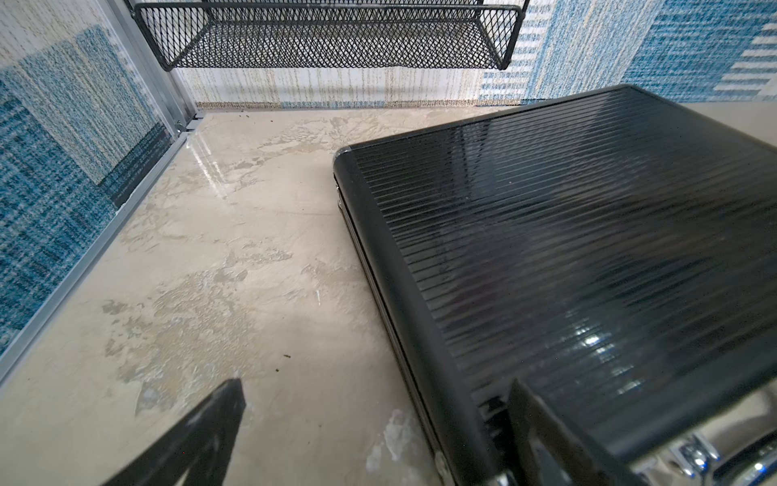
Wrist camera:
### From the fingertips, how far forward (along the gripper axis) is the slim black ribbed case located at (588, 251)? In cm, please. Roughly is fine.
6 centimeters

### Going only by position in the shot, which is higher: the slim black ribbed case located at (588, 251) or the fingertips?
The slim black ribbed case located at (588, 251)

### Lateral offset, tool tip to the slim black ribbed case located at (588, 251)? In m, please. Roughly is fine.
Right: 0.11 meters

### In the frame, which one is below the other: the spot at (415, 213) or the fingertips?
The fingertips

